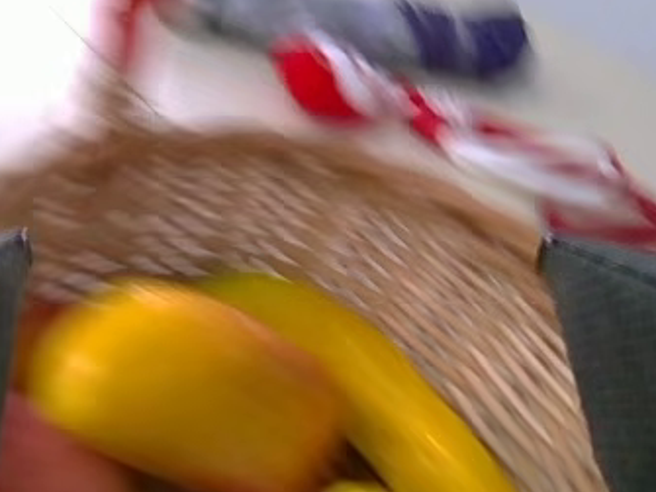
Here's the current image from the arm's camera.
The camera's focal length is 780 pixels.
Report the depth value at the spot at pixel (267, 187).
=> 25.1 cm
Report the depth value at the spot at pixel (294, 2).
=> 48.5 cm
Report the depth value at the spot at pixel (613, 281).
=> 9.1 cm
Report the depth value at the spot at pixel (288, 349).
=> 21.9 cm
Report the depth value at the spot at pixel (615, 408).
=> 9.0 cm
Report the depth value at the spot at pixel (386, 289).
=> 25.6 cm
